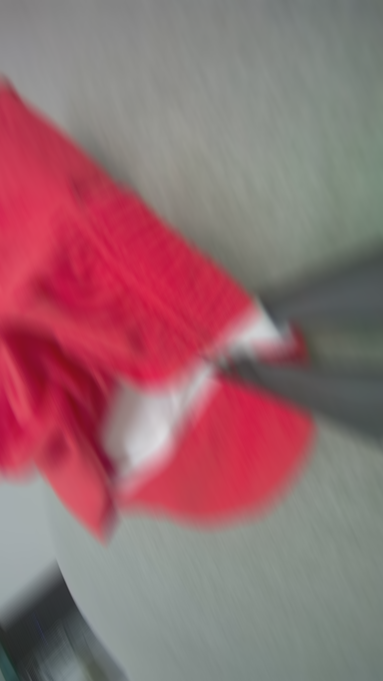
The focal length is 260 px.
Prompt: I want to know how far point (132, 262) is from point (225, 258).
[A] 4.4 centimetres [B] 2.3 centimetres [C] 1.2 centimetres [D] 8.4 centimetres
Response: A

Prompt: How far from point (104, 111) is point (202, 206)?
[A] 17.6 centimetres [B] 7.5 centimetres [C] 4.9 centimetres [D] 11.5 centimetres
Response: B

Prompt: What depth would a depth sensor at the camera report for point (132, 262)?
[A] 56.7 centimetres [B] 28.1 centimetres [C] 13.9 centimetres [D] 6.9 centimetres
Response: D

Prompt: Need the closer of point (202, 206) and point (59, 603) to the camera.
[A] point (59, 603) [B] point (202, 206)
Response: B

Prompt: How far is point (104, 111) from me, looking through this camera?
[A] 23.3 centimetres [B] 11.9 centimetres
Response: B

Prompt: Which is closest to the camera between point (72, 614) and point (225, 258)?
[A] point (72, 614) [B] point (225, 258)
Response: B

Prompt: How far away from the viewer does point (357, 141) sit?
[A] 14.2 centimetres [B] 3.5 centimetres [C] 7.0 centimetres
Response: C

